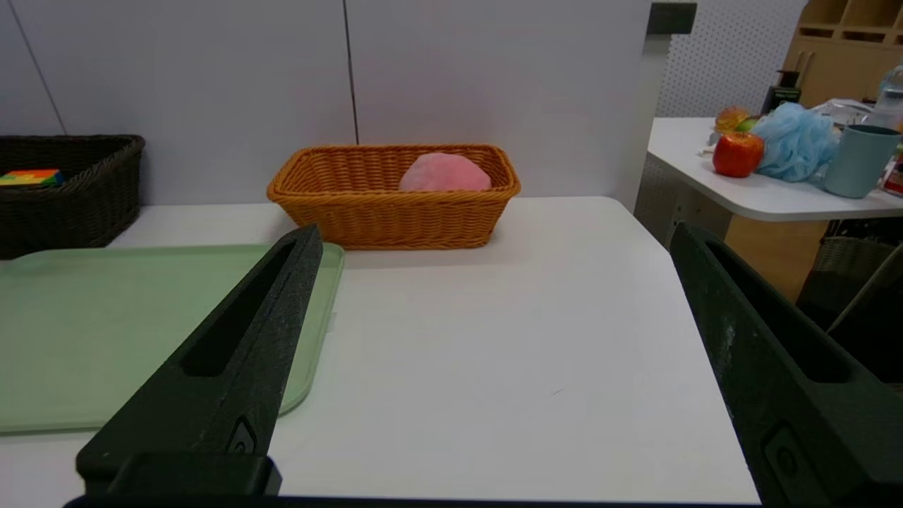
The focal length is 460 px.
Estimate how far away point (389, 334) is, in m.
0.424
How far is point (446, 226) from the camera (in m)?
0.540
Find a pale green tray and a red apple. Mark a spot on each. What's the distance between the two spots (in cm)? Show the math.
Pale green tray: pixel (101, 305), depth: about 45.6 cm
Red apple: pixel (741, 145), depth: about 77.3 cm
Offset across the image: about 87.6 cm
Depth offset = 77.3 - 45.6 = 31.7 cm
Straight-line distance = sqrt(offset across the image^2 + depth offset^2) = sqrt(87.6^2 + 31.7^2) = 93.2 cm
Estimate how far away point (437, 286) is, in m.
0.496
